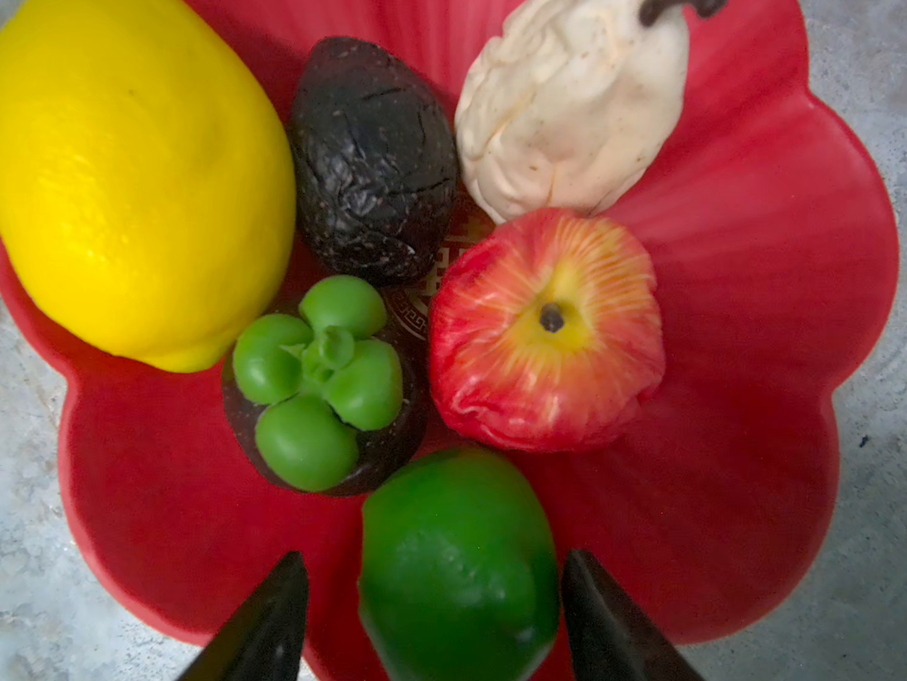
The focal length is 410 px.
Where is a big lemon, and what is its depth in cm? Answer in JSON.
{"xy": [131, 170], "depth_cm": 8.7}
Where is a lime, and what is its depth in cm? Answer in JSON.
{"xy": [456, 581], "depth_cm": 8.3}
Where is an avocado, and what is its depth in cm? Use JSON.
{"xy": [371, 164], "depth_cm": 11.2}
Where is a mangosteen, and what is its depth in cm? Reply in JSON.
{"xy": [322, 391], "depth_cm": 10.0}
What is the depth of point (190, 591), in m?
0.107
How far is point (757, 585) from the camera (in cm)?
11.4
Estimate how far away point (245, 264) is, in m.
0.104
